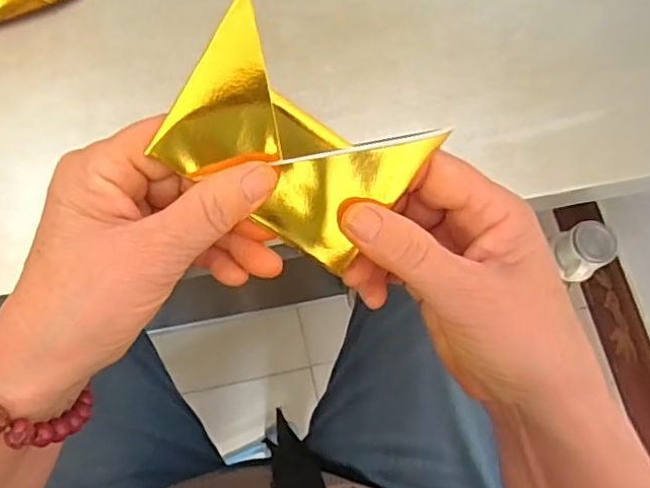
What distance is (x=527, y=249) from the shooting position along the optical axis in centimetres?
25.3

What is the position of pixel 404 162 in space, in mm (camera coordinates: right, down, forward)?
(33, -35, 257)

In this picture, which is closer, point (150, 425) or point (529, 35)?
point (529, 35)

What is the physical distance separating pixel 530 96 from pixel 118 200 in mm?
235

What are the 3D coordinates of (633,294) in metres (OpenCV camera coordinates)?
(0.492, 0.082, 1.017)

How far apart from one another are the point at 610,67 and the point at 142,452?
39.2 cm

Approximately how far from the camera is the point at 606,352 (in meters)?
1.12

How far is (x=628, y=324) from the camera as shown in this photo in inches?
41.45

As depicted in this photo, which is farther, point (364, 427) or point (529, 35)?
point (364, 427)

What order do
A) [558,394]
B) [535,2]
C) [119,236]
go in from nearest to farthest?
1. [119,236]
2. [558,394]
3. [535,2]

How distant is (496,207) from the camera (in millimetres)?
254

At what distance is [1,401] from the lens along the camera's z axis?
216 mm

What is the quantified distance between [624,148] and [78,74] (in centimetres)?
29.9

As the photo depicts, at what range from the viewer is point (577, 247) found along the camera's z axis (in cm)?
90.0

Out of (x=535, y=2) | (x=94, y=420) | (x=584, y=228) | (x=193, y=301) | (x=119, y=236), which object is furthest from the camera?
(x=193, y=301)

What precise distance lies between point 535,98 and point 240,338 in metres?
0.76

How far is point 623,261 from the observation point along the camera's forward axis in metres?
1.02

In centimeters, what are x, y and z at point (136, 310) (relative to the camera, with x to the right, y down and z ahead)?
(-7.3, 2.6, 22.1)

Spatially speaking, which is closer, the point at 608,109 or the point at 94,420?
the point at 608,109

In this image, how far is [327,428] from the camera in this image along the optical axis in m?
0.48

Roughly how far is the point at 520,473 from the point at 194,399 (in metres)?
0.78

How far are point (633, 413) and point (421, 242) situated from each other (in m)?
1.04

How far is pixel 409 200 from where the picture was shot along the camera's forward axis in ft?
0.90
